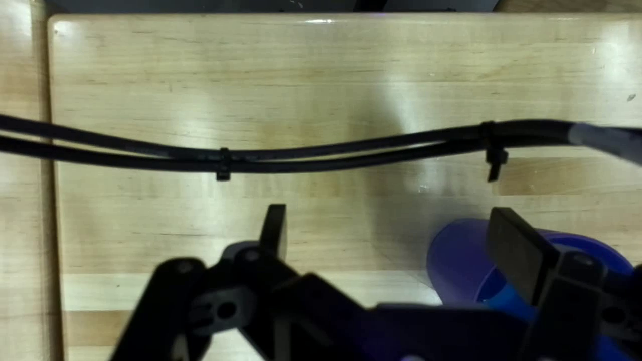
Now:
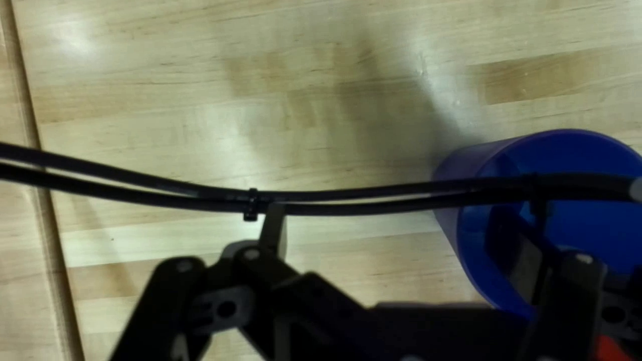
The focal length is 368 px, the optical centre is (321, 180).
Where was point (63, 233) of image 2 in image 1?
[64, 275]
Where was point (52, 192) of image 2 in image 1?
[60, 231]
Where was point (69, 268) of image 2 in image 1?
[65, 312]
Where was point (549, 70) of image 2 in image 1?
[555, 171]
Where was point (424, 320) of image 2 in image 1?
on the gripper
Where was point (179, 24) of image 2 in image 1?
[219, 83]
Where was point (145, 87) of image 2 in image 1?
[176, 138]
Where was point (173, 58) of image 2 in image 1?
[209, 114]
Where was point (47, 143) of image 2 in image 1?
[62, 180]
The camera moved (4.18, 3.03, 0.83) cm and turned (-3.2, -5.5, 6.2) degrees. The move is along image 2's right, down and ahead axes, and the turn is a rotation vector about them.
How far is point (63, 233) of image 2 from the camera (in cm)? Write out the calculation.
Match in image 1: (64, 275)
Lens distortion: small
Without the rotation = (64, 275) rotated by (3.2, 5.5, -6.2) degrees = (126, 272)
Shift in x = 126 - 63 = 63 px
Pixels from centre = 126 - 321 = -195 px
Depth = (focal length · move right - pixels from centre · move ahead) / shift = (368 · 4.18 - (-195) · 0.83) / 63 = (1538.24 - (-161.85)) / 63 = 1700.09 / 63 = 27.0 cm
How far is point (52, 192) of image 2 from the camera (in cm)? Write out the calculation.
Match in image 1: (60, 231)
Lens distortion: small
Without the rotation = (60, 231) rotated by (3.2, 5.5, -6.2) degrees = (117, 232)
Shift in x = 117 - 52 = 65 px
Pixels from centre = 117 - 321 = -204 px
Depth = (focal length · move right - pixels from centre · move ahead) / shift = (368 · 4.18 - (-204) · 0.83) / 65 = (1538.24 - (-169.32)) / 65 = 1707.56 / 65 = 26.3 cm
